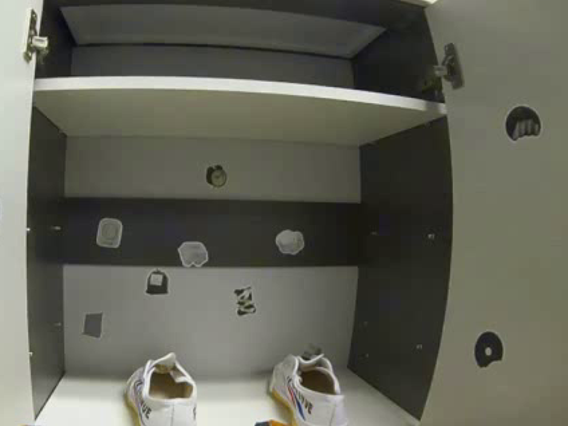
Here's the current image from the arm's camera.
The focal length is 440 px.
is there a pale shelf here
Return JSON.
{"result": true}

Say the depth of the spot at [407, 35]. Report lengths in centimeters. Return JSON.
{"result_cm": 56.6}

Say the depth of the spot at [176, 90]. Report lengths in centimeters. Return JSON.
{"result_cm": 44.1}

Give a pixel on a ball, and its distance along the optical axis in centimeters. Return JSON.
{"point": null, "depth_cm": null}

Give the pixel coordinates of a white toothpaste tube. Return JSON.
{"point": null}

